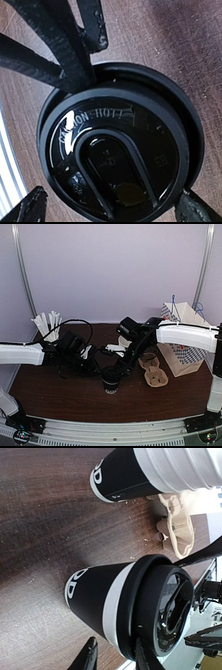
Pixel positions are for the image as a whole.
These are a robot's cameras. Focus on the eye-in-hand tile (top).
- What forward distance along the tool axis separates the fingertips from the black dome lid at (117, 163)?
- 0.6 centimeters
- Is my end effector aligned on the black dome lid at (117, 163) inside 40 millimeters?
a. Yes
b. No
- a
